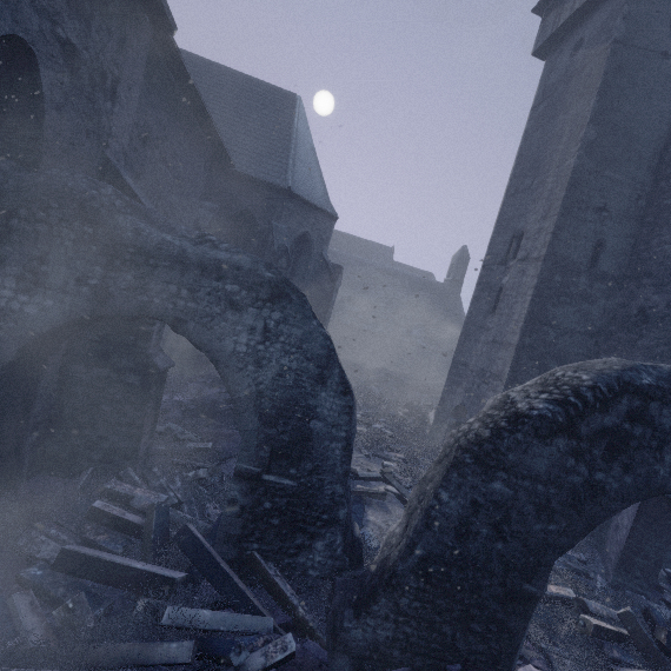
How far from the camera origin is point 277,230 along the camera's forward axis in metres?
14.3

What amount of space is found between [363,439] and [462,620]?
7.68 meters

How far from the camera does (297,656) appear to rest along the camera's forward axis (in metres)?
3.73

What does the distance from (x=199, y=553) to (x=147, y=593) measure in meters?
0.63

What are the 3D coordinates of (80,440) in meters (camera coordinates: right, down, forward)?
(-3.99, 1.67, 5.97)

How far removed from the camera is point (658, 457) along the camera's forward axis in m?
3.56

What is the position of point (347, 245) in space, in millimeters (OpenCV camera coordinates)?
(1583, -11033, 47014)

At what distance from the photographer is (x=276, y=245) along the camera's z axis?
544 inches

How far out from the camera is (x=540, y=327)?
982 cm

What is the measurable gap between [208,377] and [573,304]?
10725mm

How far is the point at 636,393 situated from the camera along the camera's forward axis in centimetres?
354

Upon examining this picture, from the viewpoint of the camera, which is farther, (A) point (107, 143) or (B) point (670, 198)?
(B) point (670, 198)

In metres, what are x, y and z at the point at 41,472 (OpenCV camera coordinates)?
(-4.59, 2.16, 5.95)

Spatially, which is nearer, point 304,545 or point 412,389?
point 304,545

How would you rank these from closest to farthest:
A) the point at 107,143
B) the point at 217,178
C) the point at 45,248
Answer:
the point at 45,248 < the point at 107,143 < the point at 217,178

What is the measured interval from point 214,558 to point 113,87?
6378mm

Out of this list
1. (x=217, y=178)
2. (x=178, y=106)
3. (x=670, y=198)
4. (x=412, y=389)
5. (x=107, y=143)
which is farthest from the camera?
(x=412, y=389)

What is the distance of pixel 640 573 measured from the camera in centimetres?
673

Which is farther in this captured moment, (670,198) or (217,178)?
(217,178)

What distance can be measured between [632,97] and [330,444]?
11781 millimetres

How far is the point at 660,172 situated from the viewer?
32.5ft

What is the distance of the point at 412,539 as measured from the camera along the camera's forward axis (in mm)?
3711

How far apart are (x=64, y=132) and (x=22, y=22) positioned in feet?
3.59
